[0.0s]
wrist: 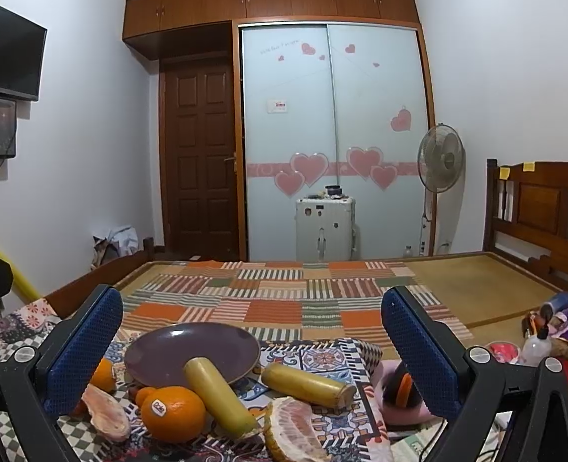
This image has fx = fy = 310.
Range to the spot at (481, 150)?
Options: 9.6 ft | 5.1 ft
5.1 ft
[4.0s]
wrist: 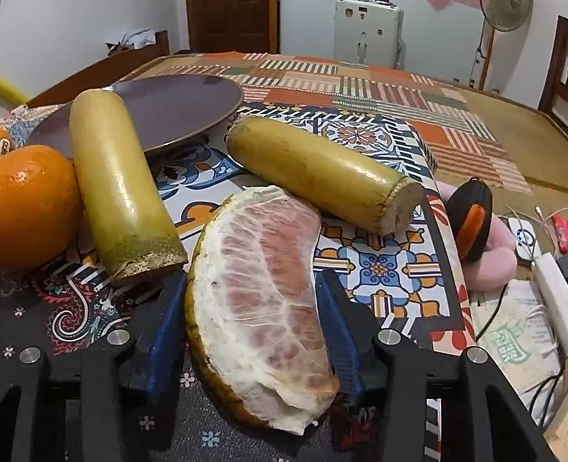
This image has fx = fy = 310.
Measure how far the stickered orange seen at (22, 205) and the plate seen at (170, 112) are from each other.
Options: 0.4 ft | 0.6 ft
0.6 ft
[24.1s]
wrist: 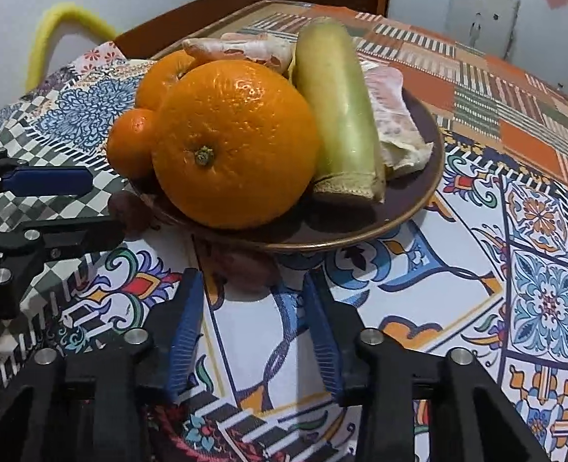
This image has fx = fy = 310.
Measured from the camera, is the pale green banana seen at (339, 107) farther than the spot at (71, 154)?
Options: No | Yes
No
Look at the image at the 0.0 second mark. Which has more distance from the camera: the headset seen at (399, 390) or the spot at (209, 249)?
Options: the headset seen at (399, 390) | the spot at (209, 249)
the spot at (209, 249)
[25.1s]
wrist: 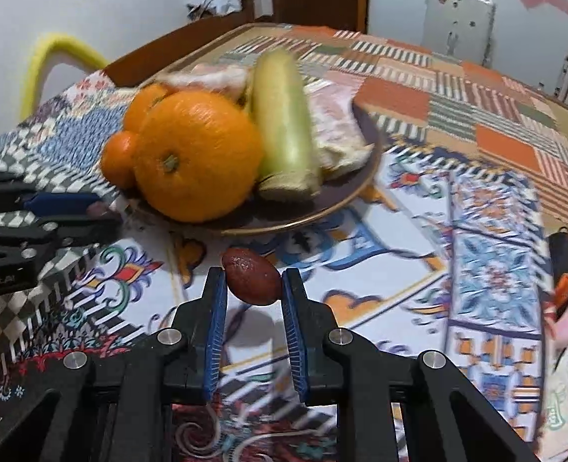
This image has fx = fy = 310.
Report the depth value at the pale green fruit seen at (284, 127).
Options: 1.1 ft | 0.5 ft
0.5 ft
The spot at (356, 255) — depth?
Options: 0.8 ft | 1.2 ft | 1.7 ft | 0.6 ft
0.6 ft
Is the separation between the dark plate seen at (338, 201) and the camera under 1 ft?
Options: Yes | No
Yes
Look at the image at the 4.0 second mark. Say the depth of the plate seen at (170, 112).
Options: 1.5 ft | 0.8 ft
0.8 ft
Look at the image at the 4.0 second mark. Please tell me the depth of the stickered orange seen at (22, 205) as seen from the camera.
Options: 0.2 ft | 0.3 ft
0.3 ft
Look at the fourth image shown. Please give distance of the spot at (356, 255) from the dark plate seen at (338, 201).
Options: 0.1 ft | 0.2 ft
0.1 ft
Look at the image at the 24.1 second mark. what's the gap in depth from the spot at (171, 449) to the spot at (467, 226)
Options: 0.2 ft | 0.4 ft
0.2 ft
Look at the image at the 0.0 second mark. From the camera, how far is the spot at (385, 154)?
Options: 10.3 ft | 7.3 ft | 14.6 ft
7.3 ft
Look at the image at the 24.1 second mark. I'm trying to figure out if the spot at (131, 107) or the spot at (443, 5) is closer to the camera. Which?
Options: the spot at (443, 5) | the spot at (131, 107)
the spot at (131, 107)
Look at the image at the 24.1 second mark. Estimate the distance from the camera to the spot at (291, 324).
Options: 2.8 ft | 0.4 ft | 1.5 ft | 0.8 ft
0.4 ft
